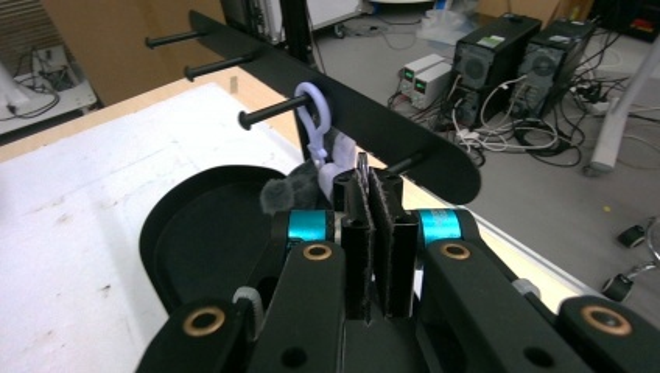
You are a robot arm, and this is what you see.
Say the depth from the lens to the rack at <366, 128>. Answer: 14.4cm
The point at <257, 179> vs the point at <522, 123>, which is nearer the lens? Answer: The point at <257, 179>
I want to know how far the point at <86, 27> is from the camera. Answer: 152.1cm
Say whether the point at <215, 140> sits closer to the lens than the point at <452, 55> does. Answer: Yes
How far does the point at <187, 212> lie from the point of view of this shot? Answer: 36.1cm
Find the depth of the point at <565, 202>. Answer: 117.7cm
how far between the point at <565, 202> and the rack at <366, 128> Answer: 131.6cm
